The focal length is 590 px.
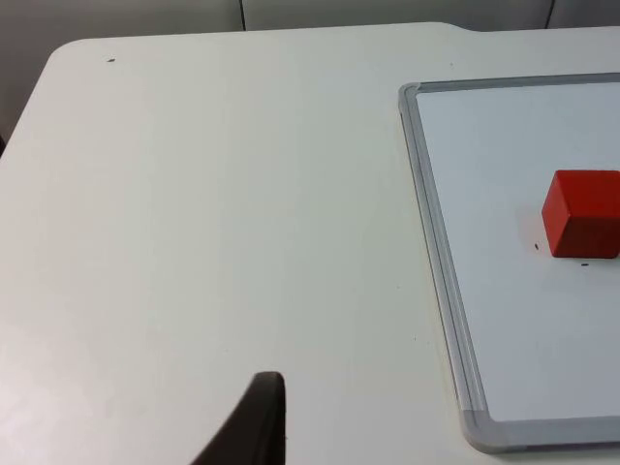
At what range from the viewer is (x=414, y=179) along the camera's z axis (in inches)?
21.65

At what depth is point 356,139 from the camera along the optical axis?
59.9cm

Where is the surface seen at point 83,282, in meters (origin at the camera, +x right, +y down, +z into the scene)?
(-0.189, 0.032, 0.492)

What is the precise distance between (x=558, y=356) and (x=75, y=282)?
379mm

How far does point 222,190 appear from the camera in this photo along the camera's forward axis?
559 mm

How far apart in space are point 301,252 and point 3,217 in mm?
278

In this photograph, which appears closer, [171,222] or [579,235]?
[579,235]

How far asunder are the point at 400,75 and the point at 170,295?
367 millimetres

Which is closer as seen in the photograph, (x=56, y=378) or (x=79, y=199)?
(x=56, y=378)

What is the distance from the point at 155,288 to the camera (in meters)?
0.485

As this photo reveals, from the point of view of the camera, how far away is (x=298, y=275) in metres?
0.488

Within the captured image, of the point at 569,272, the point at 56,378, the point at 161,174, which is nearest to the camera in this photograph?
the point at 56,378

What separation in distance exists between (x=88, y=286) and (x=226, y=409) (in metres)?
0.166

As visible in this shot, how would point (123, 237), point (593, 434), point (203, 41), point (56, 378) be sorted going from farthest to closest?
1. point (203, 41)
2. point (123, 237)
3. point (56, 378)
4. point (593, 434)

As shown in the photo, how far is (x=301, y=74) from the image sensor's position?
0.679 meters

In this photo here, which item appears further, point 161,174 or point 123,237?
point 161,174

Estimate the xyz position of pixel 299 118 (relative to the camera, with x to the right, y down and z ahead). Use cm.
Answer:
(-1.4, -13.2, 62.5)

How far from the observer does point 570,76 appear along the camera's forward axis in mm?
636

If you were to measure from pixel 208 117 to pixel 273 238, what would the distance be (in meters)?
0.192

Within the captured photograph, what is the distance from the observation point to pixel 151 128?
626mm

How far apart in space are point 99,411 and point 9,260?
17.9cm

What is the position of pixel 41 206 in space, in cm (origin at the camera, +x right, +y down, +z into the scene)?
(-25.2, -3.4, 55.5)

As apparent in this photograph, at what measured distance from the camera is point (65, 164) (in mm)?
594
